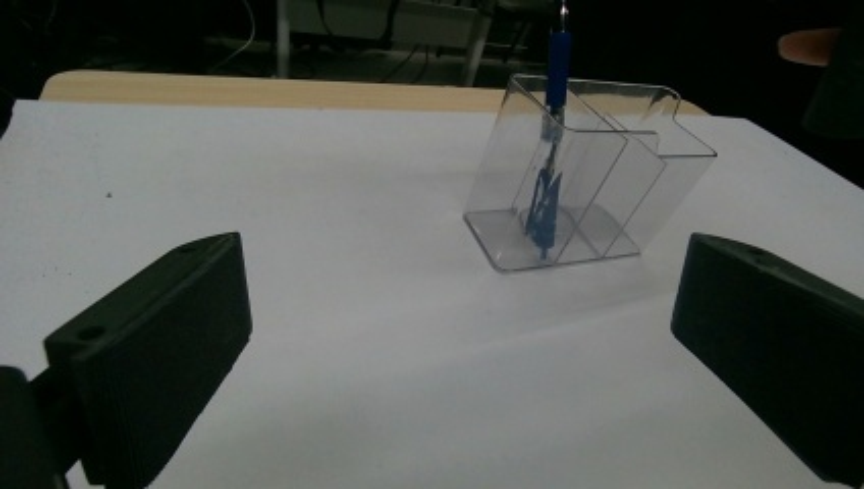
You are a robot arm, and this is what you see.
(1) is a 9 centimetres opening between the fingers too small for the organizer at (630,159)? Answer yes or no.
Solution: Yes
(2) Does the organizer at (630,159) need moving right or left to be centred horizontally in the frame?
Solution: Left
